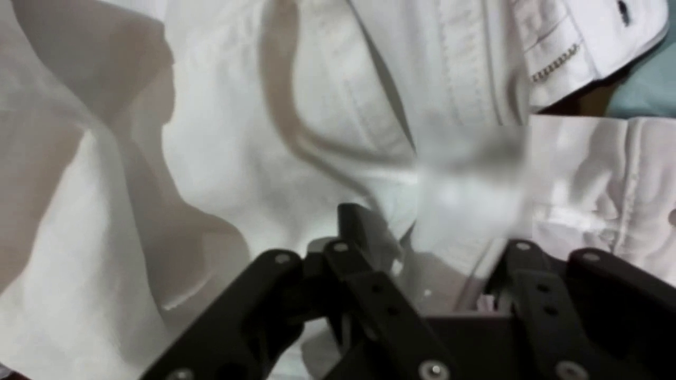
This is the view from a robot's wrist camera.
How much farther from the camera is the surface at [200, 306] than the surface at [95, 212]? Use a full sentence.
The depth gap between the surface at [95, 212] and the farther surface at [200, 306] is 1.6 inches.
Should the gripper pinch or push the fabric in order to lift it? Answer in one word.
Pinch
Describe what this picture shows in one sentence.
A black robotic gripper reaches into a pile of crumpled white clothing, with a zipper visible near the top and a bit of bluish fabric at the right edge.
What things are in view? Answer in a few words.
White garments, bluish fabric, black gripper
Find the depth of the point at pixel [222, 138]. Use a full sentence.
From where the picture was taken, the point at pixel [222, 138] is about 6.9 inches away.
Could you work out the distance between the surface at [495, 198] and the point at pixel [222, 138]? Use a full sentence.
The real-world distance between the surface at [495, 198] and the point at pixel [222, 138] is approximately 4.7 inches.
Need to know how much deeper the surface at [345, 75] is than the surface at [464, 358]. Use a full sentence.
The depth of the surface at [345, 75] exceeds that of the surface at [464, 358] by 2.9 inches.
